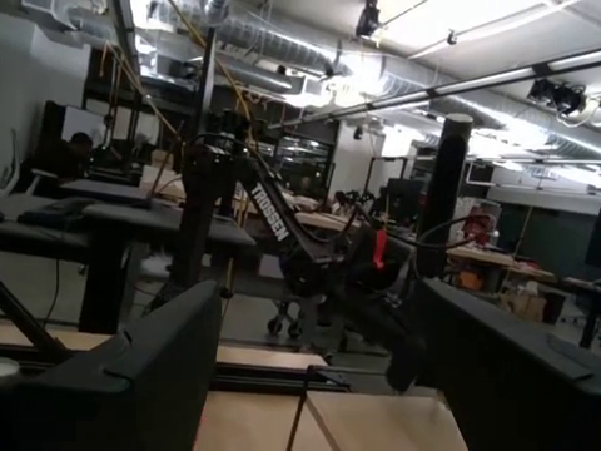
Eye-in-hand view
(1) What depth does the camera see pixel (269, 77) at? No need to be exact. Write numbers in words.
Solution: eighteen feet
(2) Is pixel (441, 196) or pixel (243, 75) the nearer one?
Solution: pixel (441, 196)
